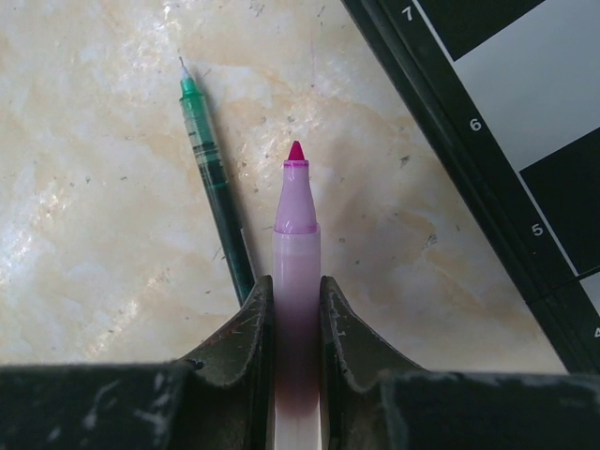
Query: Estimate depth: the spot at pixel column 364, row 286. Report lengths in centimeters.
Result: 15.5 centimeters
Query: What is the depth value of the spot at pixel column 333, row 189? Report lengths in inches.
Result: 5.8 inches
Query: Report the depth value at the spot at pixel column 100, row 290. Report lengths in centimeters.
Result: 19.0 centimeters
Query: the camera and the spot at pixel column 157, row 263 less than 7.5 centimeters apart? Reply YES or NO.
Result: NO
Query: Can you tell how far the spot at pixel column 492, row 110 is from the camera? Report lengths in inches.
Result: 4.3 inches
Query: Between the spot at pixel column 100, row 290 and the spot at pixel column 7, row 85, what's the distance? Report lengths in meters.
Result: 0.096 meters
